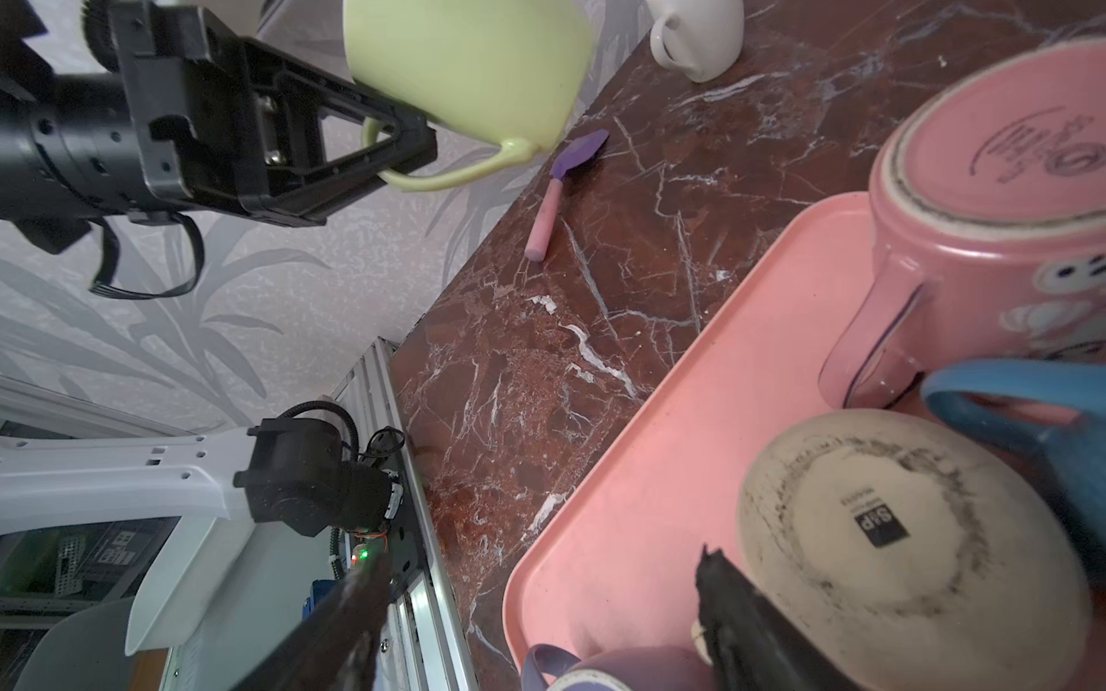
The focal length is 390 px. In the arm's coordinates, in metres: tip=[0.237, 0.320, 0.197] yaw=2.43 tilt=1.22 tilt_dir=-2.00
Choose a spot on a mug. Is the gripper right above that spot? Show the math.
Mug: pixel (467, 65)
Going straight down, the gripper lands at: (739, 623)
Gap right in the image ≈ 0.001 m
Gap up in the image ≈ 0.184 m
Image right, in the arm's axes = (cos(yaw), sin(yaw)) = (cos(2.43), sin(2.43)) = (-0.757, 0.653)
Image up, in the arm's axes = (-sin(yaw), cos(yaw)) = (-0.653, -0.757)
Move = gap right × image right + gap up × image up = 0.001 × (-0.757, 0.653) + 0.184 × (-0.653, -0.757) = (-0.121, -0.139) m
Target = tip + move = (0.237, 0.320) + (-0.121, -0.139) = (0.116, 0.181) m
Distance to move = √((-0.121)² + (-0.139)²) = 0.184 m
Lined up (within 0.02 m)? 0.184 ≥ 0.02, so no
